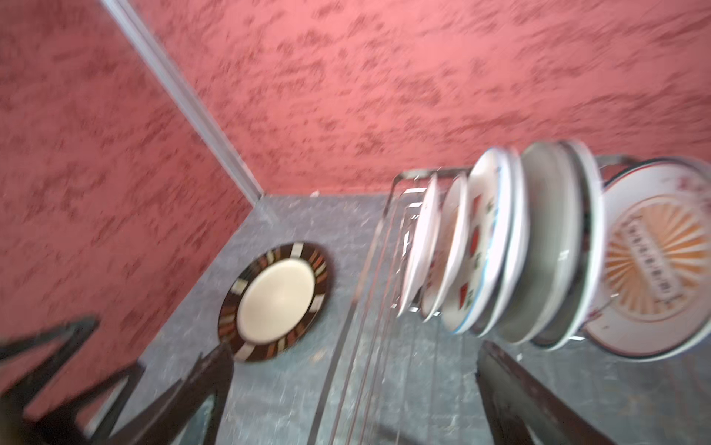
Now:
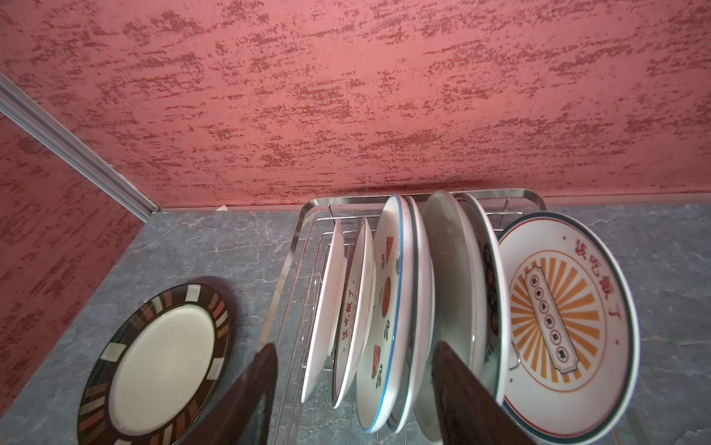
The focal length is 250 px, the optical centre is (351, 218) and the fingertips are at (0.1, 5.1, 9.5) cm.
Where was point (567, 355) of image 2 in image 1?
[670, 286]
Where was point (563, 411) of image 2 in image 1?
[659, 333]
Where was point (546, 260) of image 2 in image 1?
[654, 206]
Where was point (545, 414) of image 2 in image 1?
[639, 341]
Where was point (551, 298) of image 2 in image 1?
[655, 241]
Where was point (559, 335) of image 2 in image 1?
[661, 270]
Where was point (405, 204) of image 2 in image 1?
[503, 151]
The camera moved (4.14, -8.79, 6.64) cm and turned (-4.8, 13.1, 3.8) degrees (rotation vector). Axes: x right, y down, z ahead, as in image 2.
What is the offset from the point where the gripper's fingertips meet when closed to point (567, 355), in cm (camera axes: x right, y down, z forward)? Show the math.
Match in image 1: (670, 286)
Lens distortion: small
Corrected for the turn = (670, 286) rotated by (4.8, -13.1, -3.8) degrees = (551, 237)
Shift in y = 237 - 355 = -118 px
Pixels from centre = 237 - 218 = 19 px
Depth = (focal length * move down - pixels from centre * move ahead) / shift = (250 * (-8.79) - 19 * 6.64) / (-118) = (-2197.5 - 126.16) / (-118) = -2323.66 / (-118) = 19.7 cm
Right of the camera: about 17.1 cm
Down from the camera: about 10.2 cm
From the fingertips = (right, down, depth) - fingertips = (17.1, 10.2, 19.7) - (0.1, 5.1, 9.5) = (17.0, 5.1, 10.2) cm
Between the fingers? no
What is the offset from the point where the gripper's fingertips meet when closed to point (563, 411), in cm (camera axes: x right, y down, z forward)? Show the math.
Match in image 1: (659, 333)
Lens distortion: small
Corrected for the turn = (659, 333) rotated by (4.8, -13.1, -3.8) degrees = (544, 274)
Shift in y = 274 - 411 = -137 px
Pixels from centre = 274 - 218 = 56 px
Depth = (focal length * move down - pixels from centre * move ahead) / shift = (250 * (-8.79) - 56 * 6.64) / (-137) = (-2197.5 - 371.84) / (-137) = -2569.34 / (-137) = 18.8 cm
Right of the camera: about 16.1 cm
Down from the camera: about 13.6 cm
From the fingertips = (right, down, depth) - fingertips = (16.1, 13.6, 18.8) - (0.1, 5.1, 9.5) = (16.0, 8.5, 9.3) cm
Between the fingers? no
